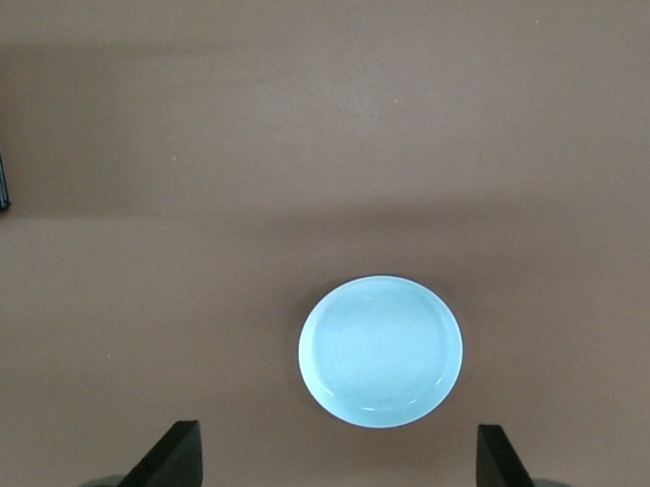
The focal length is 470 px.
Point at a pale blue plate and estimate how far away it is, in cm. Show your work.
Position in the image: (380, 349)
Endpoints: (299, 351), (462, 351)
Size in the image = 462 - 299 = 163 px
Actual size ~ 18.6 cm
Depth = focal length * actual size / size in the image = 470 * 18.6 / 163 = 53.6 cm
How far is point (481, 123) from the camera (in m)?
0.49
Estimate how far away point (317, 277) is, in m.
0.53
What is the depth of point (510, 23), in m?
0.47
